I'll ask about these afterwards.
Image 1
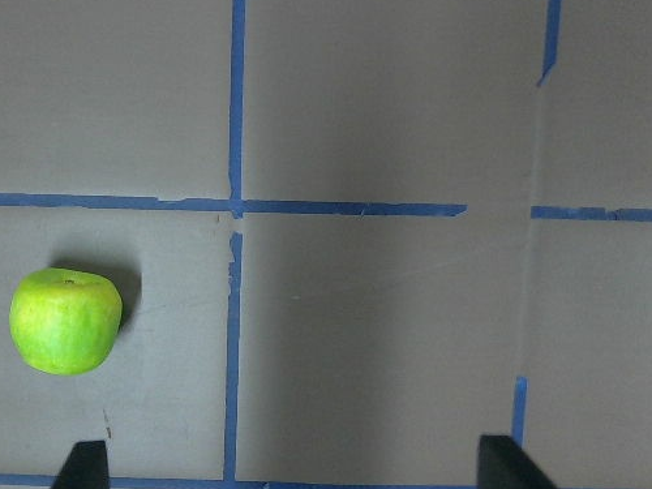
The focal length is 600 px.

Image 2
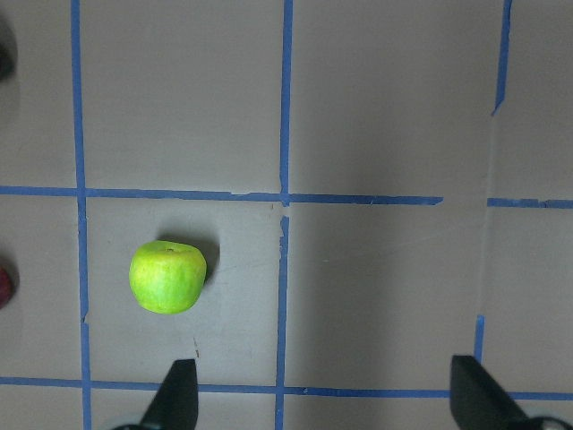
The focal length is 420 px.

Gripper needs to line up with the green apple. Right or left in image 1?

left

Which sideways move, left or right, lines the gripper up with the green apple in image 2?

left

